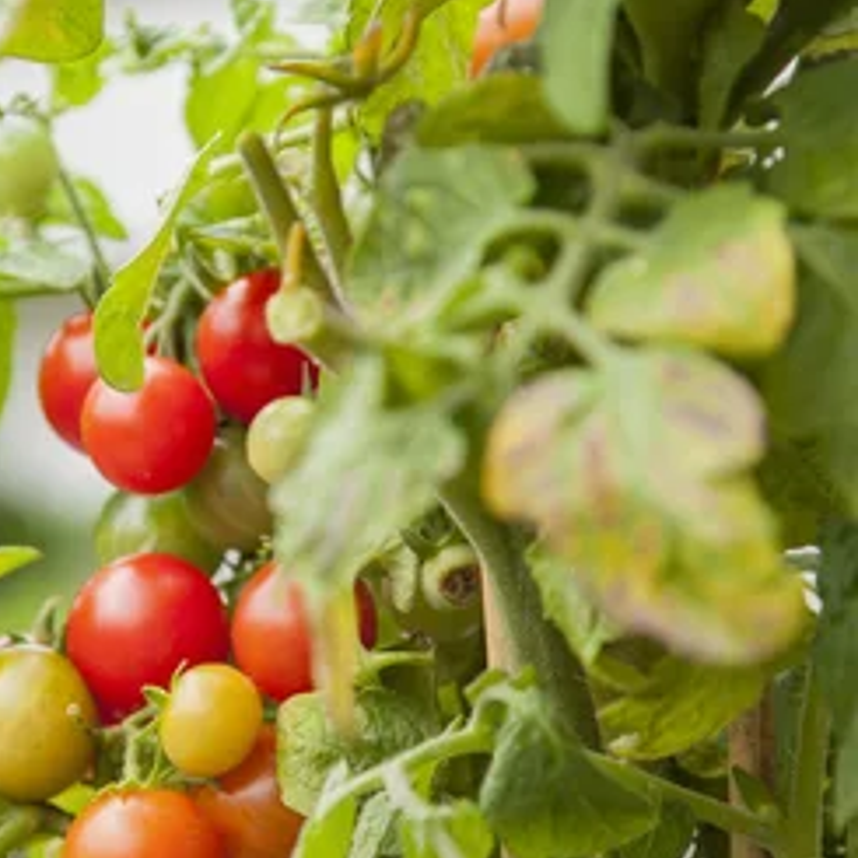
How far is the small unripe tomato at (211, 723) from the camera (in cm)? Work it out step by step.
Edge pixels: (209, 663), (208, 783)
True size ≈ 2.2 cm
Size in the image = √((209 - 208)² + (783 - 663)²) = 120 px
Focal length ≈ 6410 px
Depth = focal length · true size / size in the image = 6410 · 2.2 / 120 = 117.5 cm
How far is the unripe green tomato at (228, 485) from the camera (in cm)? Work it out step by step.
Edge pixels: (220, 437), (269, 538)
True size ≈ 2.1 cm
Size in the image = √((269 - 220)² + (538 - 437)²) = 112 px
Depth = focal length · true size / size in the image = 6410 · 2.1 / 112 = 120.2 cm
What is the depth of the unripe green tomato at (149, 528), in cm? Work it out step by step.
Edge pixels: (93, 538), (221, 552)
True size ≈ 2.5 cm
Size in the image = √((221 - 93)² + (552 - 538)²) = 129 px
Depth = focal length · true size / size in the image = 6410 · 2.5 / 129 = 124.2 cm
